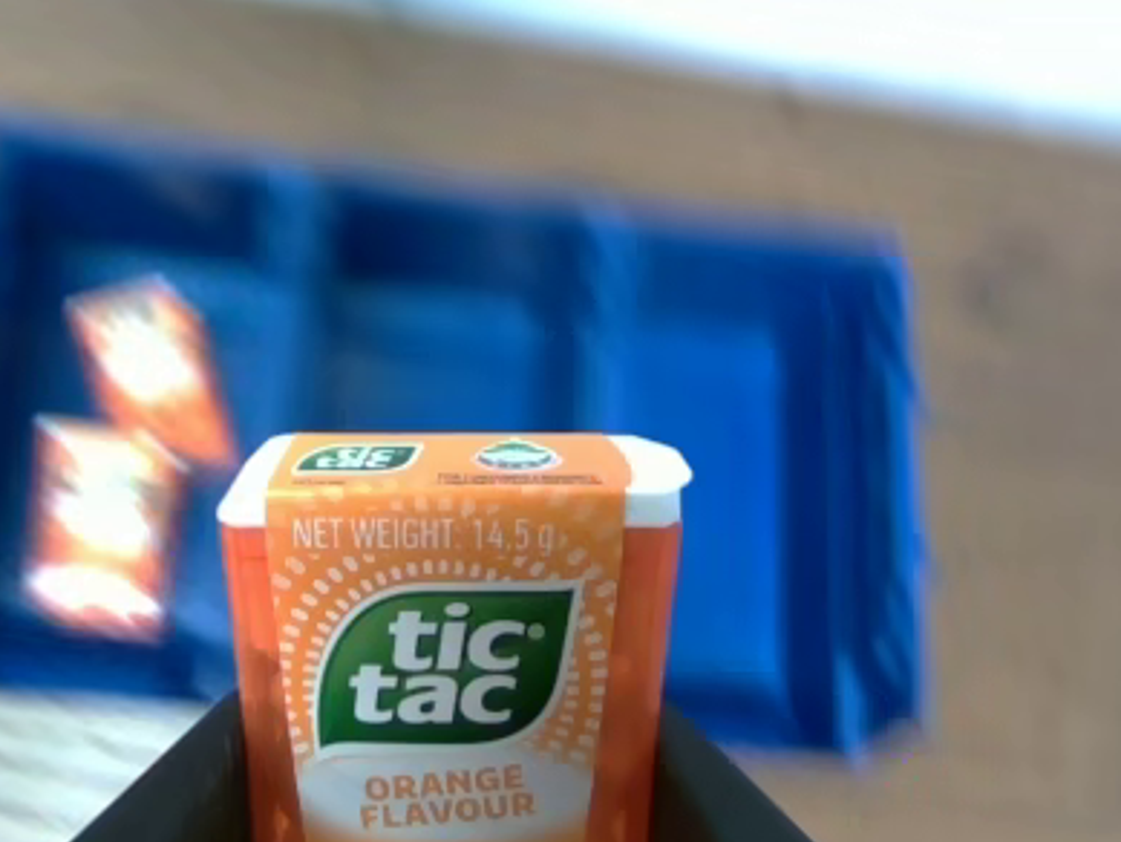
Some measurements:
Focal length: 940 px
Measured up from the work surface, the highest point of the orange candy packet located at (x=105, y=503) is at 3 centimetres.
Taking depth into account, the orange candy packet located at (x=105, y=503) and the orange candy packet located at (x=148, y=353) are 5 centimetres apart.
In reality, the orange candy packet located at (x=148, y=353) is 4 centimetres wide.
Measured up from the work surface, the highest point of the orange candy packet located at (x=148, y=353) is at 2 centimetres.
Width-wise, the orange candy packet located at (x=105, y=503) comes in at 5 centimetres.
